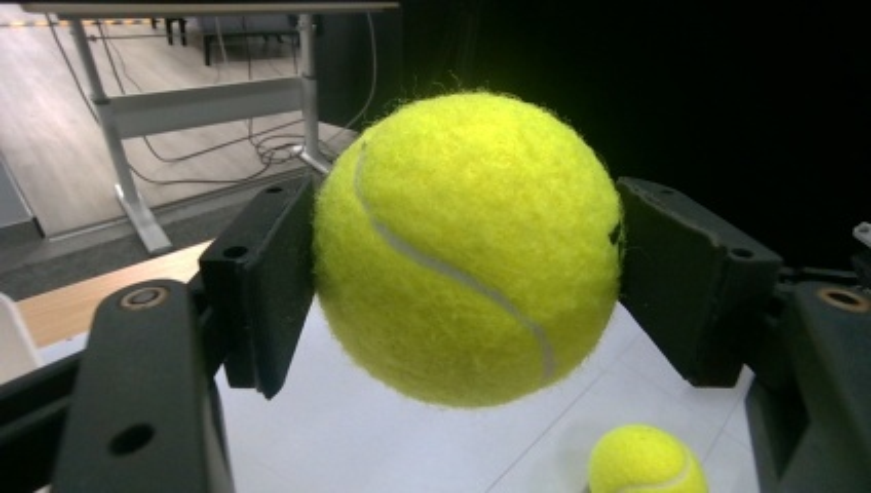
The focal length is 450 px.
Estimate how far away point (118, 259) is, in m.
1.412
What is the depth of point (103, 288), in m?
0.420
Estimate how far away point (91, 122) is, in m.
2.199
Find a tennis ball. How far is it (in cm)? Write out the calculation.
Pixel: (641, 461)
Endpoints: (592, 458), (695, 458)
Apparent span = 695 - 592 = 103 px
Physical span ~ 5.8 cm
Depth = focal length * physical span / apparent span = 450 * 5.8 / 103 = 25.3 cm
